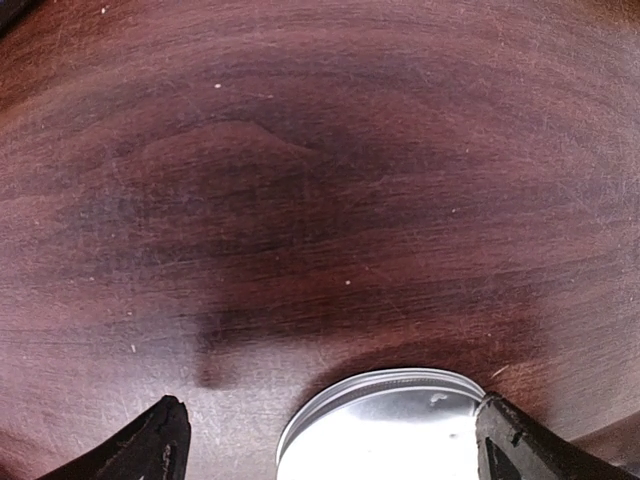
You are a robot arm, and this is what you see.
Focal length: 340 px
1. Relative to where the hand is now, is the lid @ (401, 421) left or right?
right
